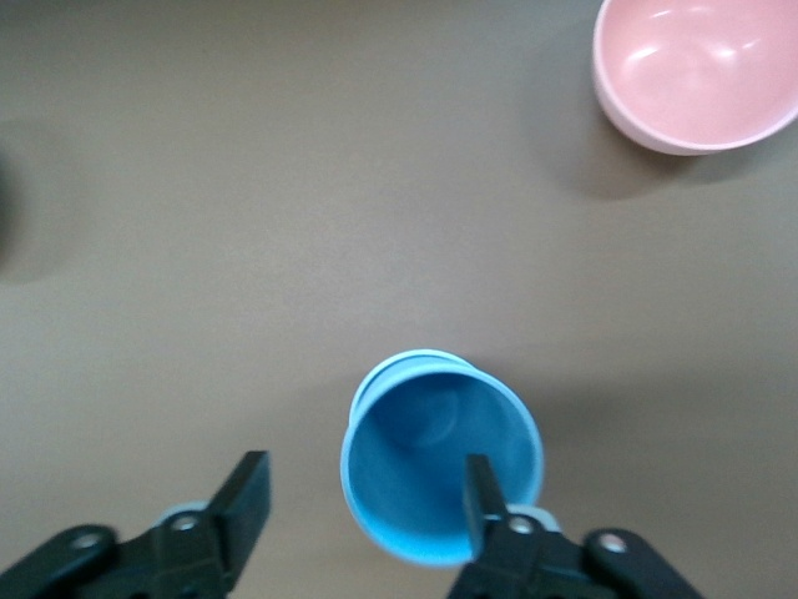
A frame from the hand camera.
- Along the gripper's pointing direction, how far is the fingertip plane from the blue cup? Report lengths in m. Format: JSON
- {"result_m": 0.173}
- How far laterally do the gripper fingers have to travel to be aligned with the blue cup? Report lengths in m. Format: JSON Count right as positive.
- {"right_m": 0.031}
